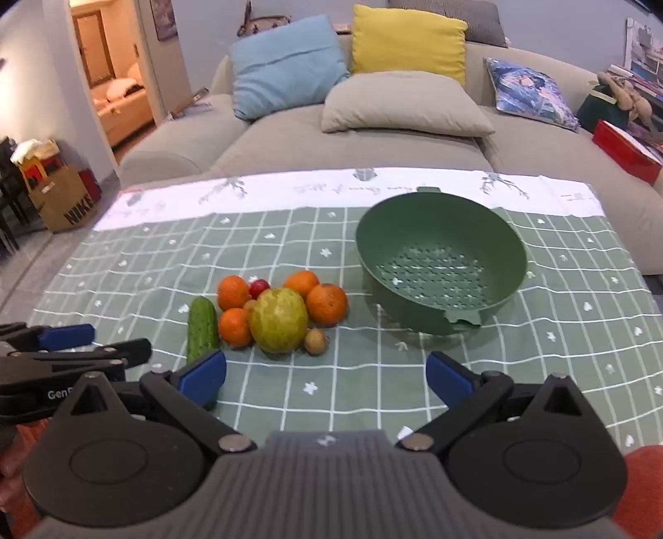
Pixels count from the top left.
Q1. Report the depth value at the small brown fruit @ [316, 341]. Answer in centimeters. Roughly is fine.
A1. 32 cm

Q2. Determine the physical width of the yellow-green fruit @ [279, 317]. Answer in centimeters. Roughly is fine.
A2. 6 cm

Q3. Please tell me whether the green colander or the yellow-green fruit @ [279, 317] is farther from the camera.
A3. The green colander

